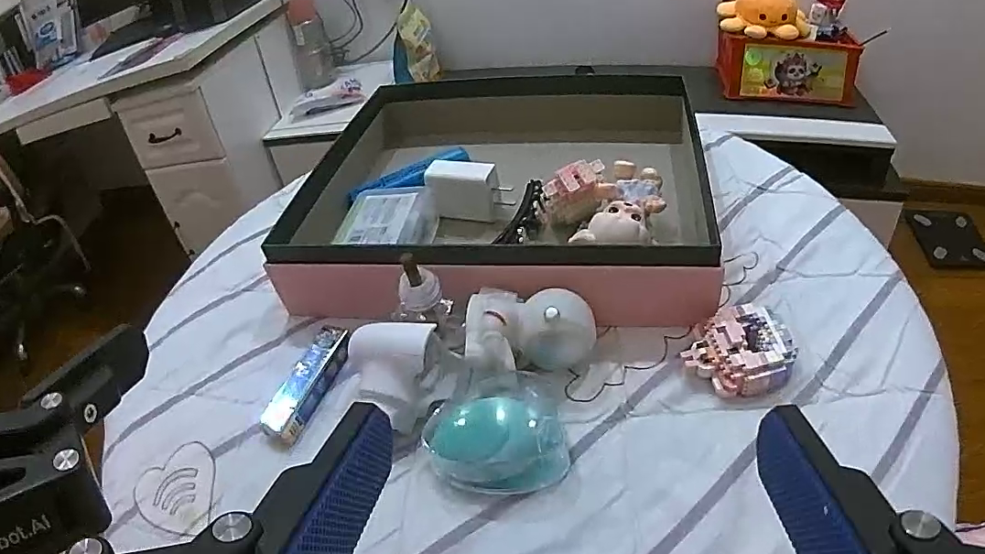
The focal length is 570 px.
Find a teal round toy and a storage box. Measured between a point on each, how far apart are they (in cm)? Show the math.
Teal round toy: pixel (498, 438), depth ~ 24.9 cm
Storage box: pixel (783, 70), depth ~ 116.3 cm
Gap across the image ~ 73.4 cm
Depth gap = 116.3 - 24.9 = 91.4 cm
Distance = sqrt(gap across the image**2 + depth gap**2) = sqrt(73.4**2 + 91.4**2) = 117.2 cm
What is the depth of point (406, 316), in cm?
30.3
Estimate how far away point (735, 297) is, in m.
0.34
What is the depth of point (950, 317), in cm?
119.1
